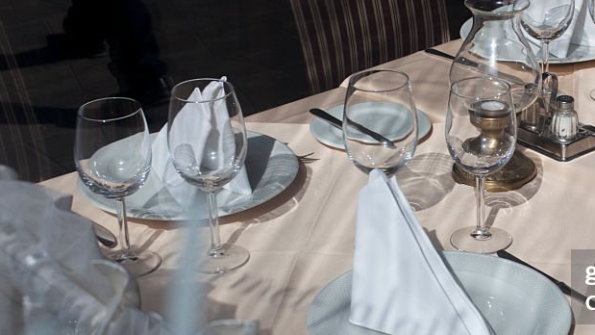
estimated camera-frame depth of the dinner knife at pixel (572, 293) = 160 centimeters
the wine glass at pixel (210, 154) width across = 8 centimeters
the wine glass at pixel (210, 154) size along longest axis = 21 centimeters
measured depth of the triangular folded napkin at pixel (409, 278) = 150 centimeters
